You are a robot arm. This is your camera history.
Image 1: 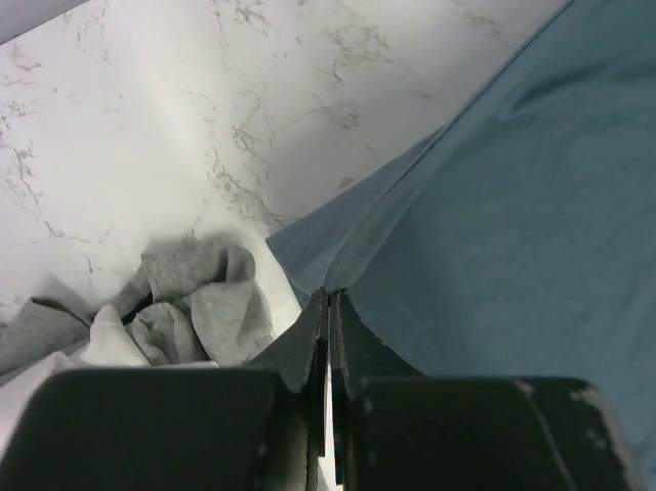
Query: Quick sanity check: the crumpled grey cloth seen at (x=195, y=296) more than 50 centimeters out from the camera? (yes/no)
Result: No
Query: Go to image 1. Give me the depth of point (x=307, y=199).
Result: 26.7 centimeters
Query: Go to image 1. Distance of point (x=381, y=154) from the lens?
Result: 26.4 centimeters
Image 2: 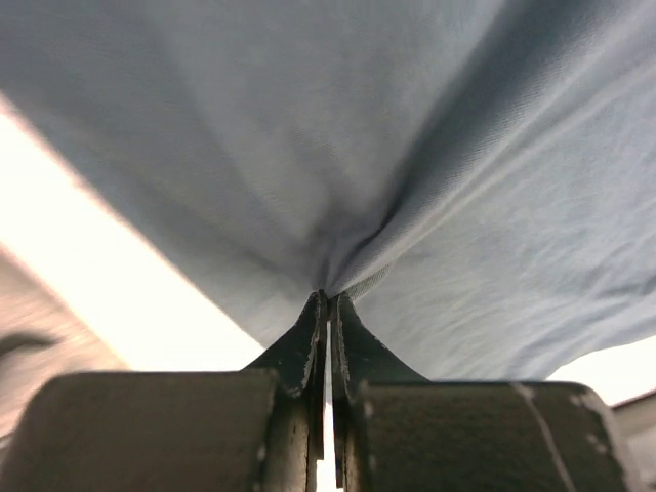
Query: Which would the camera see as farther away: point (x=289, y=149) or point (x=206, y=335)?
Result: Point (x=206, y=335)
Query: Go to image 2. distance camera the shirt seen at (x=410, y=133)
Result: 13.0 centimeters
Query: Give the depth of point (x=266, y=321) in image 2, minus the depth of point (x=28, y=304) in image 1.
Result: -7.4 centimeters
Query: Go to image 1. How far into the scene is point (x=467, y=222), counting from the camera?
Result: 26.7 centimeters
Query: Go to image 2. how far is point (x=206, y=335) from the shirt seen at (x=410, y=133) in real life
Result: 11.9 centimeters
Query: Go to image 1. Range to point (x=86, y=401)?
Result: 3.2 centimeters
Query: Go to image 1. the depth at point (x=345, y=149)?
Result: 26.3 centimeters
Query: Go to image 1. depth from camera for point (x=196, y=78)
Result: 25.7 centimeters
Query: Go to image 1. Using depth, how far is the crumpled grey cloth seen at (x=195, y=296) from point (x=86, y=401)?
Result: 21.6 centimeters
